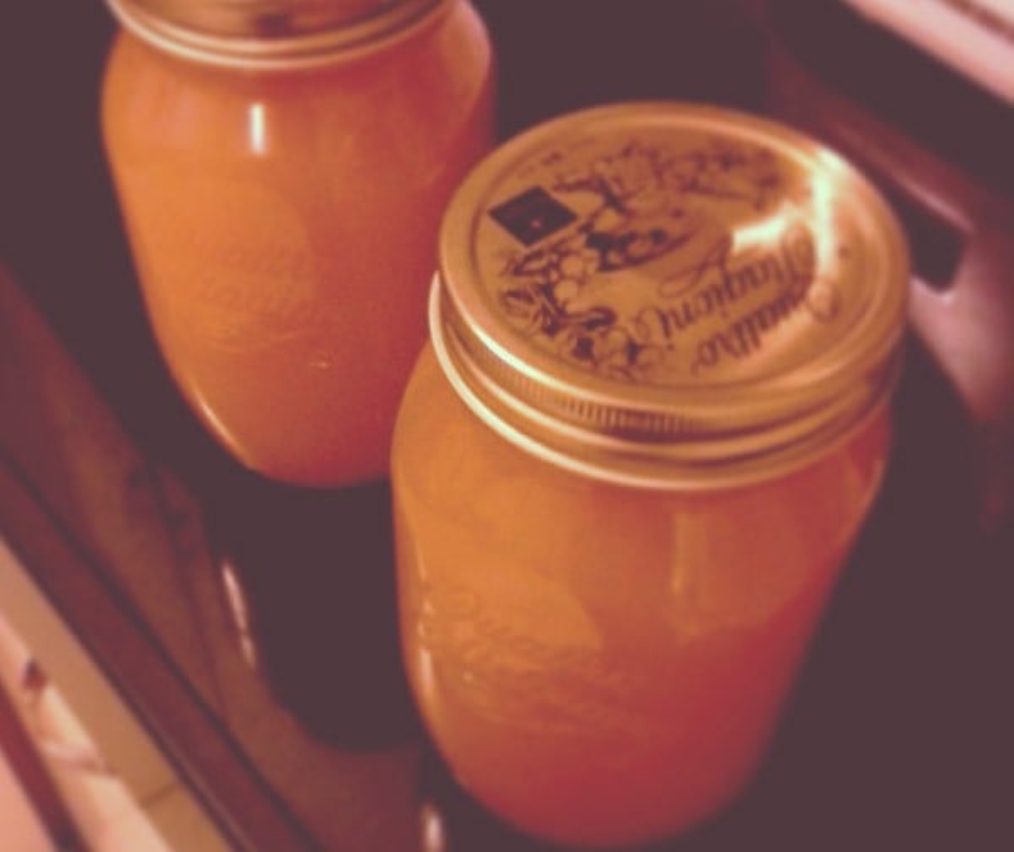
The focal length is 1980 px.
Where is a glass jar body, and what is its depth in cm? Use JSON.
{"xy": [605, 621], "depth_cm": 37.2}
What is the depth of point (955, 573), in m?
0.460
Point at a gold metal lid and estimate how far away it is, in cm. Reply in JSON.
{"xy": [671, 296], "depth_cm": 36.4}
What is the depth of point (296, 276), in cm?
43.4
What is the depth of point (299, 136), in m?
0.417
